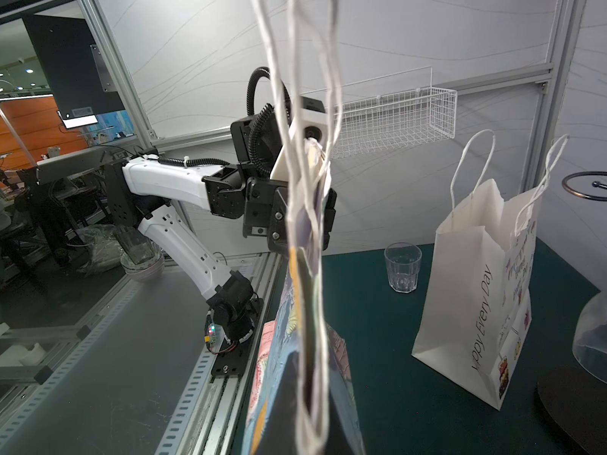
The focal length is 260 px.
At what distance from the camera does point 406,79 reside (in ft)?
1.979

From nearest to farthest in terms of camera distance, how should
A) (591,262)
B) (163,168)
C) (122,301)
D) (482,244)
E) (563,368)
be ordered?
(482,244)
(163,168)
(563,368)
(591,262)
(122,301)

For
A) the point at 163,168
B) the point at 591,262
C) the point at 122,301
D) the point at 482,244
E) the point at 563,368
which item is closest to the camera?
the point at 482,244

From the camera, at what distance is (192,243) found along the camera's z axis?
1.630ft

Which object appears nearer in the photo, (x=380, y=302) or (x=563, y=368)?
(x=563, y=368)

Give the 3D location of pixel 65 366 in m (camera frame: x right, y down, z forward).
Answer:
(-0.572, 0.310, 0.611)

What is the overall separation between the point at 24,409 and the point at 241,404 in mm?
474

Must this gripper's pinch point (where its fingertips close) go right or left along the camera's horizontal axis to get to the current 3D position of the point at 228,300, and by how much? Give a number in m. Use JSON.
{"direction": "left", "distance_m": 0.149}

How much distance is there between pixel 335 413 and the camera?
67 mm

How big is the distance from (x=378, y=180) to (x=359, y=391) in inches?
19.06

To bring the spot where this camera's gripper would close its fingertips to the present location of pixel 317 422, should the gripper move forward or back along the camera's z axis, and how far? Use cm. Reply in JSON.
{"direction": "back", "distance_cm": 3.3}

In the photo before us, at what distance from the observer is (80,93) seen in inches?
26.94

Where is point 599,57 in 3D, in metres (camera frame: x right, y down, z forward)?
(0.575, -0.308, 0.496)

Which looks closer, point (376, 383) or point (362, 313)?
point (376, 383)

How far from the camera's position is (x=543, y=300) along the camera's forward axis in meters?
0.560

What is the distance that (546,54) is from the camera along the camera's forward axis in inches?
22.14

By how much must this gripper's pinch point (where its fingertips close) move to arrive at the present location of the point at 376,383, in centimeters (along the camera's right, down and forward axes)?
(13.3, 21.6, 37.9)

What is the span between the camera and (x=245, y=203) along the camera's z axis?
334 mm

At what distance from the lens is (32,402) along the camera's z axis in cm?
54.4

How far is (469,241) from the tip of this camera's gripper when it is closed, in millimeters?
353

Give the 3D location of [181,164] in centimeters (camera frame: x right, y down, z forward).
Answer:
(-19.9, -9.7, 41.4)

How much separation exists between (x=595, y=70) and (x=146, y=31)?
0.974 m

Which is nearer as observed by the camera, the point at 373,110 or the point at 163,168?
the point at 163,168

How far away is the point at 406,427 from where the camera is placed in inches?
16.20

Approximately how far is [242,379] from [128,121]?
74.5cm

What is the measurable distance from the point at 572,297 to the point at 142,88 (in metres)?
1.110

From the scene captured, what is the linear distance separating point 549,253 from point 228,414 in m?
0.831
